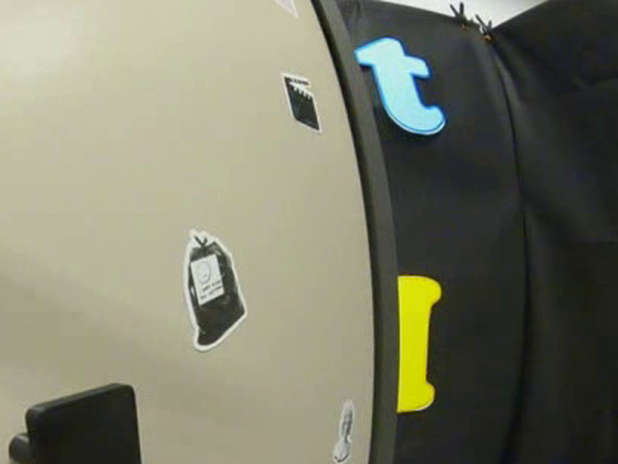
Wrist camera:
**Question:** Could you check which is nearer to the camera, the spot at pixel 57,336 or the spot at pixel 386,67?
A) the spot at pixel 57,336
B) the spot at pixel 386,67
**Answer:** A)

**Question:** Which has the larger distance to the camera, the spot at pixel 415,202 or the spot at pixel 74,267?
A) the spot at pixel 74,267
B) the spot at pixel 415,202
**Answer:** B)

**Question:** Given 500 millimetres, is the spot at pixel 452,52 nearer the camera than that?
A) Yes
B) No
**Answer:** B)

